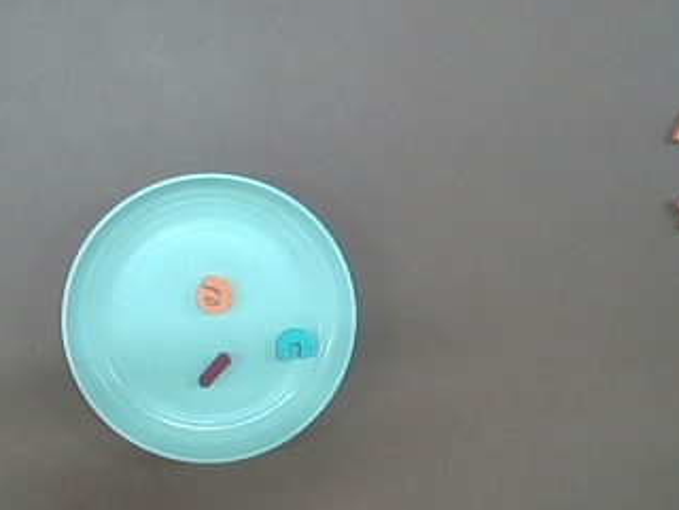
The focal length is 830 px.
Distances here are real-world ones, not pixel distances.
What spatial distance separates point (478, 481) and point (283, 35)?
353 mm

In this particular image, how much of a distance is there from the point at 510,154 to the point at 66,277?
32.3 centimetres

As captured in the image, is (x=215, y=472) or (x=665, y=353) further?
(x=665, y=353)

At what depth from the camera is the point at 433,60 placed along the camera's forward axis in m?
0.589

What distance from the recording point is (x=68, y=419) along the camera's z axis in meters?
0.555

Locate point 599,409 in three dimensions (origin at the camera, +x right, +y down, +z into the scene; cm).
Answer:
(19.4, 11.7, 64.0)

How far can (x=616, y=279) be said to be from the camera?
0.633 metres

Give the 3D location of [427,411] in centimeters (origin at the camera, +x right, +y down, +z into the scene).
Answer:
(6.4, 11.5, 61.1)

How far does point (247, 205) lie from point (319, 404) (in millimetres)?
145

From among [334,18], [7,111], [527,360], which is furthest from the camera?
[527,360]

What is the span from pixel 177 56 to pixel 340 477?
12.58 inches

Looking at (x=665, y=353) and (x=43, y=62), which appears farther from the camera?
(x=665, y=353)

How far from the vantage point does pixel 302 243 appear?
569 mm

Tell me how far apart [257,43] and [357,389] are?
25.2 centimetres

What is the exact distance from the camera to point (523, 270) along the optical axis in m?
0.617

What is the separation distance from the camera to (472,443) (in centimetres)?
62.0

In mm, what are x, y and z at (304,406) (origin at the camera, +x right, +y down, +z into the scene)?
(-25, 106, 568)

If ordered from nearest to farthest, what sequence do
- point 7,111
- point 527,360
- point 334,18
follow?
1. point 7,111
2. point 334,18
3. point 527,360

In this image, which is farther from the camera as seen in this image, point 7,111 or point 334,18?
point 334,18

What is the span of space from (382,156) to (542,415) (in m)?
0.228

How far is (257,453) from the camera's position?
0.557 metres

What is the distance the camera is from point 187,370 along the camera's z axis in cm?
56.6

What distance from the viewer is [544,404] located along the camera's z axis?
2.067 feet
